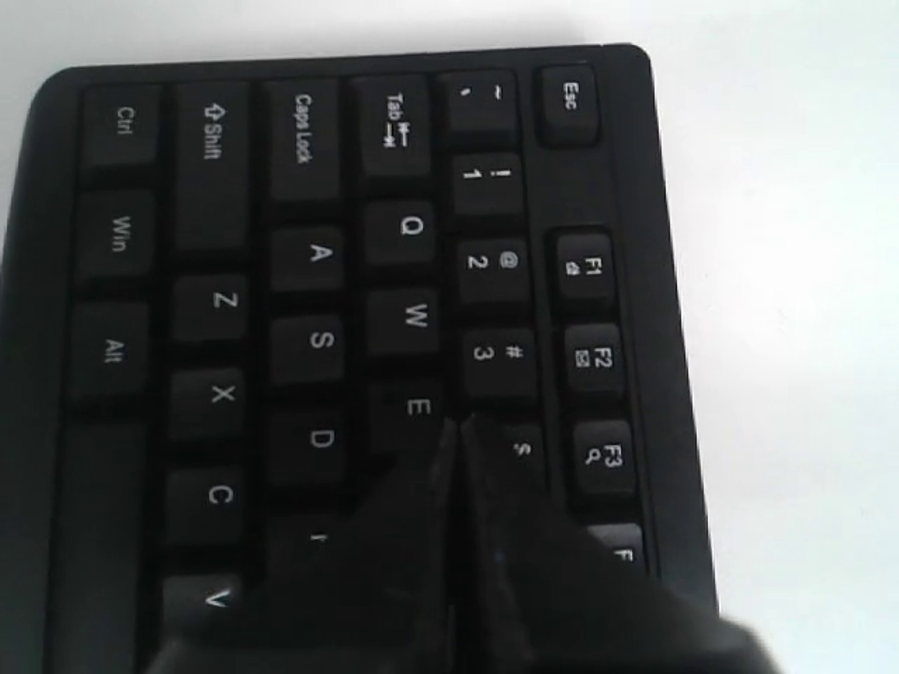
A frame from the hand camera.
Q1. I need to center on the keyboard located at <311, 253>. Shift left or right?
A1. Left.

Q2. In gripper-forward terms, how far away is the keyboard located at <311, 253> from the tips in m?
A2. 0.037 m.

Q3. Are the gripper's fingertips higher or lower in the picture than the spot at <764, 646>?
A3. Higher.

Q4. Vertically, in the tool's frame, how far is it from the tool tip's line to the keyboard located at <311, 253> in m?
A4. Up 0.035 m.

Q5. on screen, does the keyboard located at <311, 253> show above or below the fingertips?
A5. Above.

